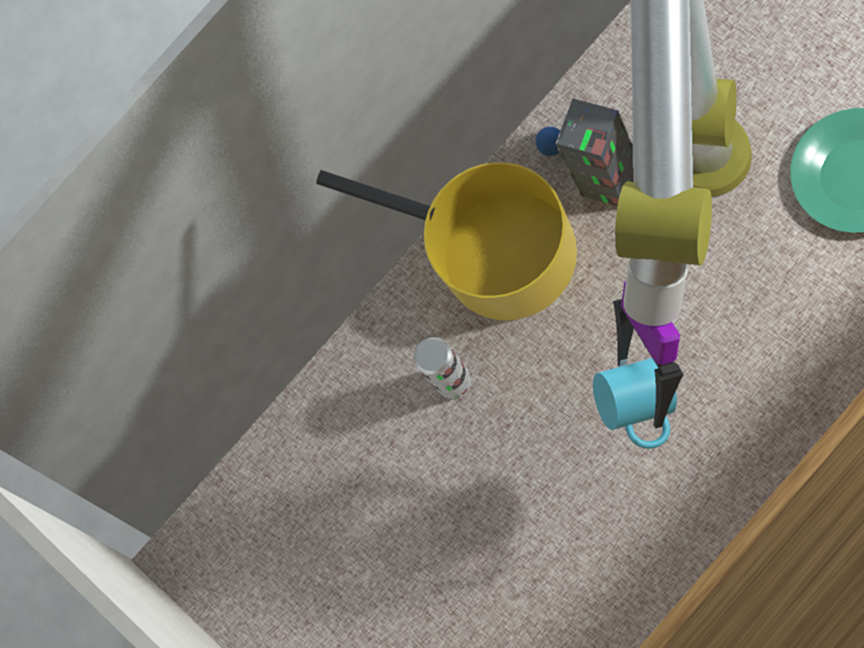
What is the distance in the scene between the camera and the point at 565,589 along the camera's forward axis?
305.4 cm

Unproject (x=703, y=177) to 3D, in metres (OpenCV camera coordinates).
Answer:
(0.381, -0.206, 3.145)

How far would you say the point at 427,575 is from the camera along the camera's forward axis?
3105 millimetres

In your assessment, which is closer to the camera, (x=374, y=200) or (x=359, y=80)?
(x=374, y=200)

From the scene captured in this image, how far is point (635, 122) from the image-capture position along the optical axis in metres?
2.616

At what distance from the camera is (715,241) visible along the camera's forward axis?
3150mm

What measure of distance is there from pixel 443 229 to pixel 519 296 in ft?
0.601

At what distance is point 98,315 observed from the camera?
332.7 cm

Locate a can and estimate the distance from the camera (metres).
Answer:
(442,367), 3.048 metres

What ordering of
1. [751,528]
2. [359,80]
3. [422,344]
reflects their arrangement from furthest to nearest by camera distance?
[359,80], [422,344], [751,528]

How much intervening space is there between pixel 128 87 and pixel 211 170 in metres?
1.084

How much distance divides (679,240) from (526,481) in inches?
24.90

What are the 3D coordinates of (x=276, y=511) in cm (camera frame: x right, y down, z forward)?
(-22.1, 26.7, 318.4)

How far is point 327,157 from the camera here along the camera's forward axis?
355.6 cm

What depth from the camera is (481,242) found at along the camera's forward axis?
3228mm

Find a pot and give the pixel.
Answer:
(490, 237)

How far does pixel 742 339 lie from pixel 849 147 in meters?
0.315

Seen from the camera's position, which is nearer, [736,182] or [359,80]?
[736,182]

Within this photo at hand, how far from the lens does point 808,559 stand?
2.831 m
